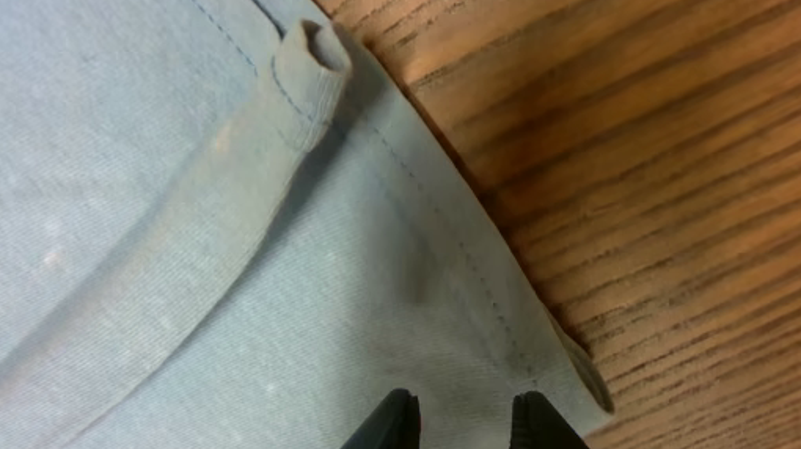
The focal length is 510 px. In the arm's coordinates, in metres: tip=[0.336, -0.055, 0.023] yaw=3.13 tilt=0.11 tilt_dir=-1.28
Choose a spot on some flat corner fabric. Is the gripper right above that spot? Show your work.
Flat corner fabric: at (435, 313)
Going straight down, the gripper lands at: (467, 336)
Offset right in the image ≈ -0.007 m
Offset up in the image ≈ 0.006 m
Image right, in the arm's axes = (cos(yaw), sin(yaw)) = (cos(3.13), sin(3.13)) = (-1.000, 0.012)
Image up, in the arm's axes = (-sin(yaw), cos(yaw)) = (-0.012, -1.000)
Move = offset right × image right + offset up × image up = -0.007 × (-1.000, 0.012) + 0.006 × (-0.012, -1.000) = (0.007, -0.006) m
Goal = tip + move = (0.336, -0.055) + (0.007, -0.006) = (0.343, -0.061) m
Length of the move = √(0.007² + (-0.006)²) = 0.009 m
Lined up (within 0.02 m)? 0.009 < 0.02, so yes
